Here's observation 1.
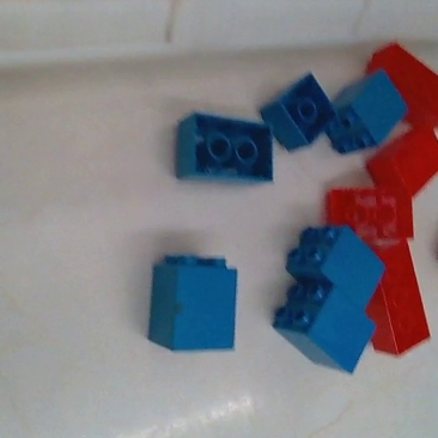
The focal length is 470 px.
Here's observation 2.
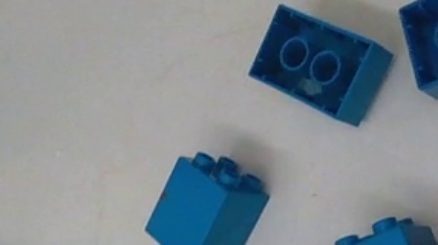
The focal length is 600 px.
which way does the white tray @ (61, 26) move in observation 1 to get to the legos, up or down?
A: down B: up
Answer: A
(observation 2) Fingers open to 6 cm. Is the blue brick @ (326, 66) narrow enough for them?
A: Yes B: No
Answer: A
